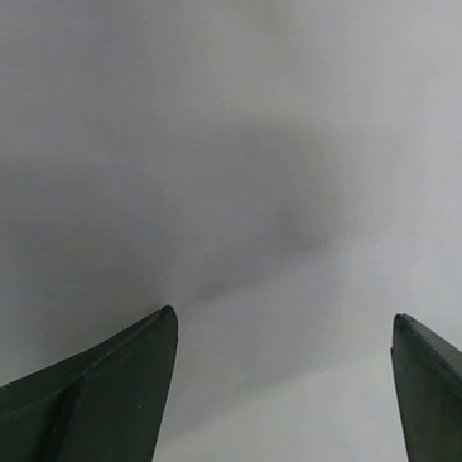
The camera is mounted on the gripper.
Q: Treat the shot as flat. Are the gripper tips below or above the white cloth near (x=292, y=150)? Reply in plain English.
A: The gripper tips appear below the white cloth near (x=292, y=150) in the shot.
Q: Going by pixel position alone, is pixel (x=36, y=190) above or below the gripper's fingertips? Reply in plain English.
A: In the picture, pixel (x=36, y=190) is above the gripper's fingertips.
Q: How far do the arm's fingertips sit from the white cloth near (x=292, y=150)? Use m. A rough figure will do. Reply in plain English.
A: The fingertips are 0.06 m from the white cloth.
